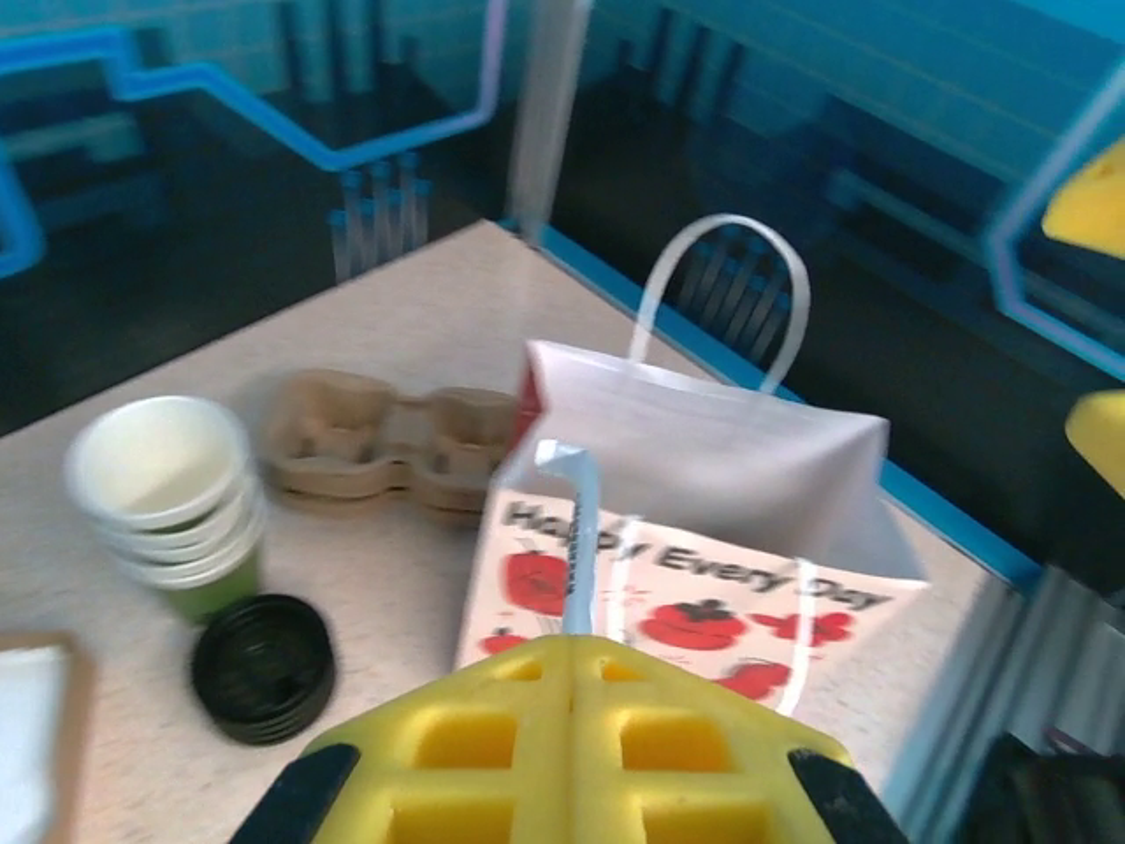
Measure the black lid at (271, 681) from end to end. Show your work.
Actual size ≈ 9.5 cm
Edges: (233, 605), (297, 732)
Size in the image = √((297 - 233)² + (732 - 605)²) = 142 px
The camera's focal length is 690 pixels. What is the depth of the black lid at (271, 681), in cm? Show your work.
Depth = focal length · actual size / size in the image = 690 · 9.5 / 142 = 46.2 cm
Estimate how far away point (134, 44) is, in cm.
48.1
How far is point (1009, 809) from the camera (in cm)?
45.7
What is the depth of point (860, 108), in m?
0.603
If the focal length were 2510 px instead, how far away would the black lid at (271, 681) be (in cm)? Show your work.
Depth = focal length · actual size / size in the image = 2510 · 9.5 / 142 = 167.9 cm
